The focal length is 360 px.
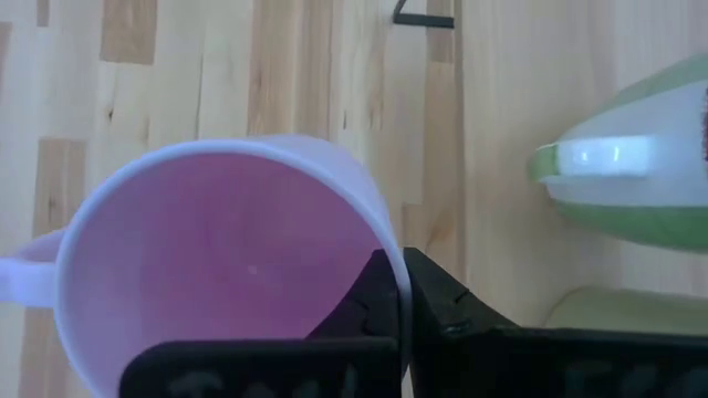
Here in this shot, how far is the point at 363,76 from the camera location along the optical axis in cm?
36.4

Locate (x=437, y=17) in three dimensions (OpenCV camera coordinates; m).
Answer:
(0.088, -0.196, 0.378)

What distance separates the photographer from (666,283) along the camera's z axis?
23.5 centimetres

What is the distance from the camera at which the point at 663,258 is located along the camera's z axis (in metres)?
0.24

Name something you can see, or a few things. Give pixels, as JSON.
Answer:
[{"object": "handle", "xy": [22, 275]}]

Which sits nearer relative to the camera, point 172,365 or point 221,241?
point 172,365

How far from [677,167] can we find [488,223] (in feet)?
0.32

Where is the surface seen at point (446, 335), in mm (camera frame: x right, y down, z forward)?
(15, 23, 60)

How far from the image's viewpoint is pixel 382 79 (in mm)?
367

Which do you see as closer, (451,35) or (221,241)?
(221,241)

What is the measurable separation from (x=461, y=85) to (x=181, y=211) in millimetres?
177

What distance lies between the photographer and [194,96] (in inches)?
13.32

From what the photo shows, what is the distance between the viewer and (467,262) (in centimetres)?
21.9

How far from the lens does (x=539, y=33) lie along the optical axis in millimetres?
229

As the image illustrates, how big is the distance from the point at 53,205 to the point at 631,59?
47.0 centimetres

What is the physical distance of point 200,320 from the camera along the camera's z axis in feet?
0.41

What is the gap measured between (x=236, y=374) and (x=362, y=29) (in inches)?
15.10

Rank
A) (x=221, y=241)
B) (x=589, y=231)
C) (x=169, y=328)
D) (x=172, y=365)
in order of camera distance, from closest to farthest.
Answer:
(x=172, y=365)
(x=169, y=328)
(x=221, y=241)
(x=589, y=231)
